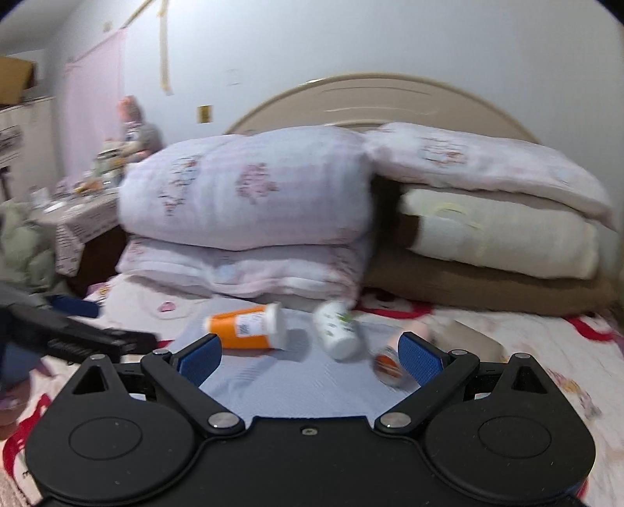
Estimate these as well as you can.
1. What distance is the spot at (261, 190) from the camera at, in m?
0.502m
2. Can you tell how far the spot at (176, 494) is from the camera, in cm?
3.5cm
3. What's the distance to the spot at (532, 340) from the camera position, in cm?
45.7cm
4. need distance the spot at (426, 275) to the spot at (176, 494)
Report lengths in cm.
61.0cm
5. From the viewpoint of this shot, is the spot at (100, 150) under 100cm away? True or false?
false
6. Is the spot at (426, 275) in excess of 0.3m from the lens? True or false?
true
